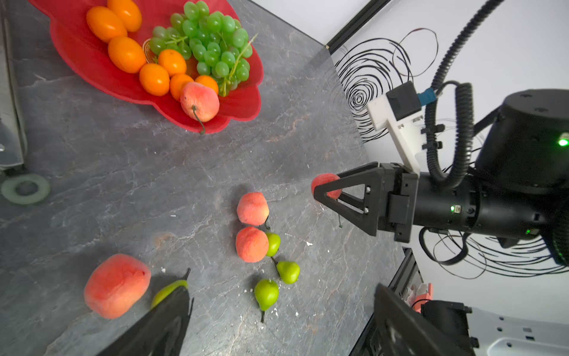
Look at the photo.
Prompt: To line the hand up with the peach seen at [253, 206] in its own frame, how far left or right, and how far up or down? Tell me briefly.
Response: Go 3.4 centimeters to the left and 5.5 centimeters down.

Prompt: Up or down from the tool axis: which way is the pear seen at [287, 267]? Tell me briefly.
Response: Move down.

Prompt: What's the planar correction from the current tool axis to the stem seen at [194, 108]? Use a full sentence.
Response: Move the gripper 9.9 centimeters to the left and 5.5 centimeters up.

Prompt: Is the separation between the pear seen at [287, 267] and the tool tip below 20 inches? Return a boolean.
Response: true

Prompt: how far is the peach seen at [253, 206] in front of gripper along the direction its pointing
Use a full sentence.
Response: The approach depth from the fingertips to the peach seen at [253, 206] is about 15.3 centimeters.

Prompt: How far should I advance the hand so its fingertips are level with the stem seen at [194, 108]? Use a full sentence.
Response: The forward distance from the fingertips along the tool axis to the stem seen at [194, 108] is 18.0 centimeters.

